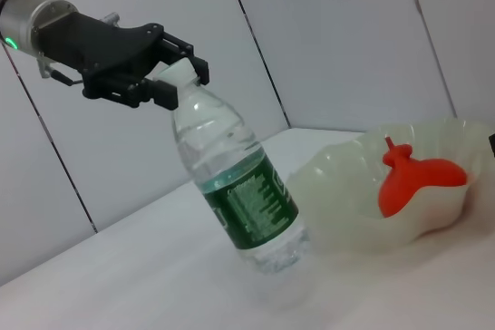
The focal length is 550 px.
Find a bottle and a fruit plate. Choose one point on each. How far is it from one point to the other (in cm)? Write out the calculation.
Bottle: at (224, 157), depth ~ 40.9 cm
Fruit plate: at (334, 189), depth ~ 61.8 cm
Difference across the image ~ 13.9 cm
Depth difference = 61.8 - 40.9 = 20.9 cm
Distance = sqrt(difference across the image**2 + depth difference**2) = sqrt(13.9**2 + 20.9**2) = 25.1 cm
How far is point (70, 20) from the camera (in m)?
0.453
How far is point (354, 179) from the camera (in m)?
0.626
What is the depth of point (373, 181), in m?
0.620
